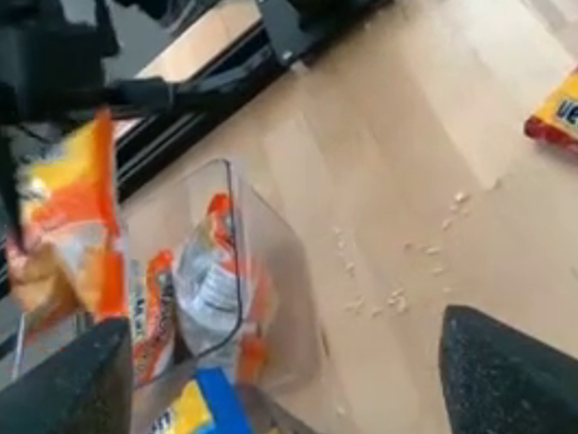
**What's the camera depth reading for the held packet at (70, 234)? Roughly is fine. Reply in plain English.**
Seen from the camera, the held packet at (70, 234) lies at a depth of 37 centimeters.

**Estimate the depth separation of point (138, 214) relative to point (254, 223). Roughly is fine. Reply in plain English.**
Along the optical axis, point (138, 214) is offset behind point (254, 223) by 22 centimeters.

**Distance from camera: which is greater, point (341, 184) or point (574, 70)? Reply in plain English.**
When point (341, 184) and point (574, 70) are compared by camera distance, the farther is point (341, 184).

**how far between point (417, 247) and the held packet at (70, 234)
Roughly is fine. Reply in plain English.**
Point (417, 247) and the held packet at (70, 234) sit about 24 centimeters from each other.

**How far are point (1, 70) and point (254, 223) from each other? Roughly is fine. Reply in plain English.**
Between point (1, 70) and point (254, 223), the distance is 21 centimeters.

